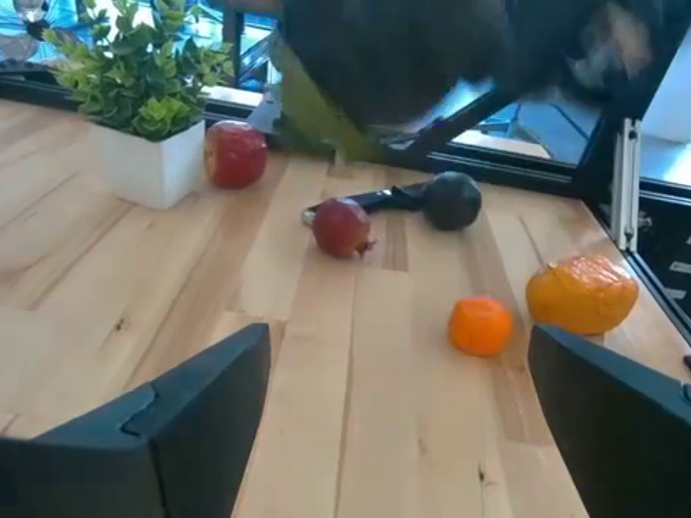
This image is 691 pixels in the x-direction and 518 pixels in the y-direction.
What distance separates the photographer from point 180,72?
352 millimetres

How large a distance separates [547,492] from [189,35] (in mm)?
390

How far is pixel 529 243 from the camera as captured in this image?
46.3cm

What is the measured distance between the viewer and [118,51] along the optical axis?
335 mm

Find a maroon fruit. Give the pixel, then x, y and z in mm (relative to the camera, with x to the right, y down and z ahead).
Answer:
(340,228), at (-4, -25, 386)

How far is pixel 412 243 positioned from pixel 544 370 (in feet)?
1.10

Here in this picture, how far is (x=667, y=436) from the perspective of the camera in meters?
0.06

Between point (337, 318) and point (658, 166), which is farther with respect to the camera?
point (658, 166)

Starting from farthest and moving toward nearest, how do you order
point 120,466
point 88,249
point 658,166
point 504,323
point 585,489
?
point 658,166 > point 88,249 > point 504,323 > point 585,489 > point 120,466

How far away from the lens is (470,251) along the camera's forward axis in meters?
0.44

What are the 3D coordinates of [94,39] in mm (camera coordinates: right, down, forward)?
(-177, -155, 336)

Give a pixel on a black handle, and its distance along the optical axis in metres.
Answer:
(385, 200), 0.470 metres

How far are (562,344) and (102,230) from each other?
37.4 cm

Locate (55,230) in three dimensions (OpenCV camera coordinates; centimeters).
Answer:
(-22.5, -2.2, 36.9)

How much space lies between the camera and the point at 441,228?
0.46 meters

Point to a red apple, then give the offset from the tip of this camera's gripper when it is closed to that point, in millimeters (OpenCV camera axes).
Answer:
[236,153], offset (-115, -119, 330)

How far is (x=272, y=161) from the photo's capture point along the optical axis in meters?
0.53

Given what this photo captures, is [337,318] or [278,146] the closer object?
[337,318]

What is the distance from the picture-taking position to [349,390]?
0.928 ft

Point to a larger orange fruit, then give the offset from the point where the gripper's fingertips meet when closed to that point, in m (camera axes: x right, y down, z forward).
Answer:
[580, 294], offset (0.154, 0.005, 0.217)

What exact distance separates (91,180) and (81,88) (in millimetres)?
115
